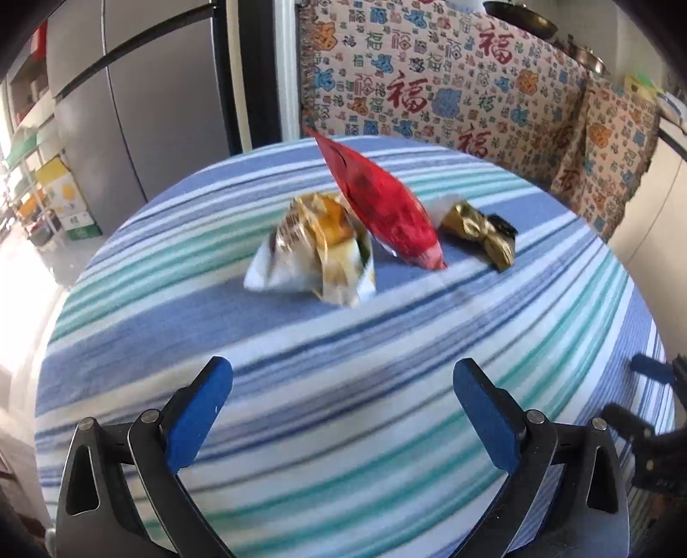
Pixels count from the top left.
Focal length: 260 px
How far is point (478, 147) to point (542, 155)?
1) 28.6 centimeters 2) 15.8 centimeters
1) 28.6 centimeters

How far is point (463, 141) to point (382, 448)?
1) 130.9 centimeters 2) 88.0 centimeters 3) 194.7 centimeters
2) 88.0 centimeters

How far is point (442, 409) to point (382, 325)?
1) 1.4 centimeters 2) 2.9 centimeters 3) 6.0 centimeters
3) 6.0 centimeters

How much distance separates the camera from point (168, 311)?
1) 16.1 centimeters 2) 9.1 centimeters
1) 16.1 centimeters

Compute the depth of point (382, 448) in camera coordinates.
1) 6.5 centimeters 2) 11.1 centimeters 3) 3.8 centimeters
2) 11.1 centimeters

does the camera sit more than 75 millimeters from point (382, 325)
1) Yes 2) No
1) Yes

